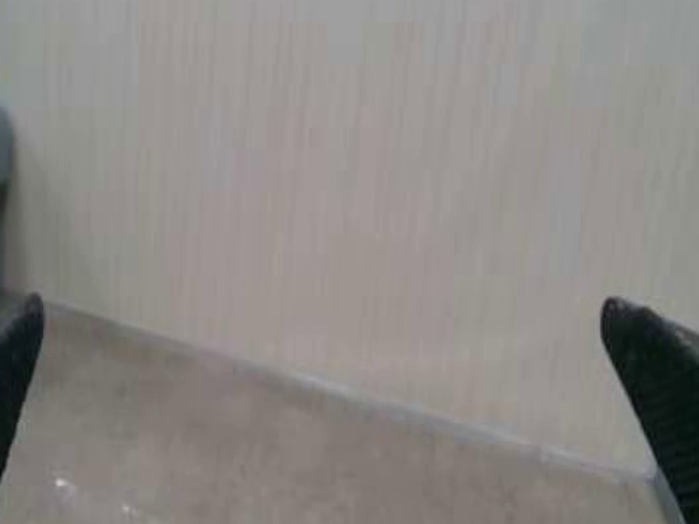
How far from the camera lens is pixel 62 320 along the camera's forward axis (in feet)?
3.703

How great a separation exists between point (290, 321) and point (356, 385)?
140mm

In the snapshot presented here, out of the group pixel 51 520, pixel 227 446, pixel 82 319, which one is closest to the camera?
pixel 51 520

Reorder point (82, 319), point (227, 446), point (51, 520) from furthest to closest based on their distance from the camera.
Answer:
point (82, 319)
point (227, 446)
point (51, 520)

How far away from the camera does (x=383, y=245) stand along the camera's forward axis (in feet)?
3.502

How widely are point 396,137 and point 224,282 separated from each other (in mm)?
355

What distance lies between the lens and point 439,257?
3.462ft

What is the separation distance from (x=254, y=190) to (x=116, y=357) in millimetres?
318

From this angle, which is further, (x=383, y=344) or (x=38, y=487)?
(x=383, y=344)

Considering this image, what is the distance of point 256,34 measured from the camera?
3.397ft

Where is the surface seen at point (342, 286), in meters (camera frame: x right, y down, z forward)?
(-0.013, 0.031, 1.093)

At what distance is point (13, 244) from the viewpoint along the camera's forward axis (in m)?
1.189

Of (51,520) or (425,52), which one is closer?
(51,520)

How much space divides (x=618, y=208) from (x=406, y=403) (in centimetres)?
39.6

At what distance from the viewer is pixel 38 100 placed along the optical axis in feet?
3.683

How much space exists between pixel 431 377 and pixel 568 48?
0.430 metres

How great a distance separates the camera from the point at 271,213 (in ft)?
3.573

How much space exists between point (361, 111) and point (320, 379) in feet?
1.164

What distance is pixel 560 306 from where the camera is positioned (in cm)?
103.6

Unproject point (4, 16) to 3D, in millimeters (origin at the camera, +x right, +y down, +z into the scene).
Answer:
(-622, -334, 1103)

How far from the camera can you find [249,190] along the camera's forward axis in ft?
3.568

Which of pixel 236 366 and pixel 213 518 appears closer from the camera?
pixel 213 518

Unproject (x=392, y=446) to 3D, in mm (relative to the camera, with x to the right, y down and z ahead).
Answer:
(64, 212, 997)
